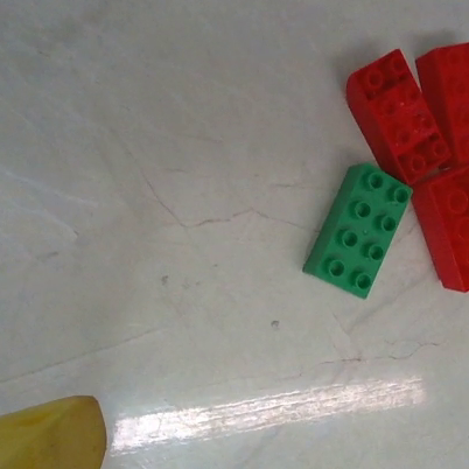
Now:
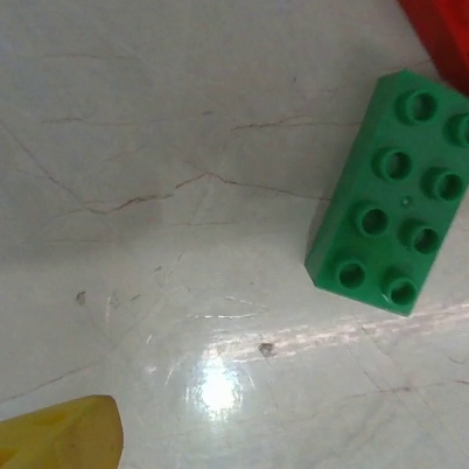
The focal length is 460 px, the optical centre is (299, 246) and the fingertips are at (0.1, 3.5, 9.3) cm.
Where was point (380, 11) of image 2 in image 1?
[352, 132]
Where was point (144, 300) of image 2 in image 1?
[203, 285]
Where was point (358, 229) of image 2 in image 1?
[342, 242]
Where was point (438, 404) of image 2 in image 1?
[377, 372]
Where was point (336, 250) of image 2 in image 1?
[329, 254]
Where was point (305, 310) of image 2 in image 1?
[300, 300]
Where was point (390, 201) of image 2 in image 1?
[358, 229]
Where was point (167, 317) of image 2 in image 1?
[216, 298]
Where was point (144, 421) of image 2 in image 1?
[189, 372]
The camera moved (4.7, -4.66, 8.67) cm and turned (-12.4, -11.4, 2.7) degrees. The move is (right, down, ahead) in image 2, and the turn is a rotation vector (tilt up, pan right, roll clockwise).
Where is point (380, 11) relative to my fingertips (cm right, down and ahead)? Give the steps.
Match in image 1: (352, 132)
Lens distortion: small
Without the rotation = (352, 132) rotated by (12.4, 11.4, -2.7) degrees = (449, 5)
Disparity in x = 449 − 380 = 69 px
Pixels from centre = 449 − 299 = 150 px
Depth = (focal length × move right − pixels from centre × move ahead) ÷ disparity = (460 × 4.7 − 150 × 8.67) ÷ 69 = (2162 − 1300.5) ÷ 69 = 861.5 ÷ 69 = 12.5 cm
Right of the camera = (x − centre x) × depth ÷ focal length = (380 − 299) × 12.5 ÷ 460 = 2.2 cm
Down from the camera = (y − centre y) × depth ÷ focal length = (11 − 246) × 12.5 ÷ 460 = -6.4 cm
From the fingertips = (right, down, depth) − fingertips = (2.2, -6.4, 12.5) − (0.1, 3.5, 9.3) = (2.1, -9.9, 3.2) cm
If I closed now, would that point be between the fingertips? no
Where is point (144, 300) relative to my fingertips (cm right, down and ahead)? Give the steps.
Match in image 1: (203, 285)
Lens distortion: small
Without the rotation = (203, 285) rotated by (12.4, 11.4, -2.7) degrees = (296, 187)
Disparity in x = 296 − 144 = 152 px
Pixels from centre = 296 − 299 = -3 px
Depth = (focal length × move right − pixels from centre × move ahead) ÷ disparity = (460 × 4.7 − (-3) × 8.67) ÷ 152 = (2162 − (-26.01)) ÷ 152 = 2188.01 ÷ 152 = 14.4 cm
Right of the camera = (x − centre x) × depth ÷ focal length = (144 − 299) × 14.4 ÷ 460 = -4.9 cm
Down from the camera = (y − centre y) × depth ÷ focal length = (300 − 246) × 14.4 ÷ 460 = 1.7 cm
From the fingertips = (right, down, depth) − fingertips = (-4.9, 1.7, 14.4) − (0.1, 3.5, 9.3) = (-5.0, -1.8, 5.1) cm
If I closed now, would that point be between the fingertips? no
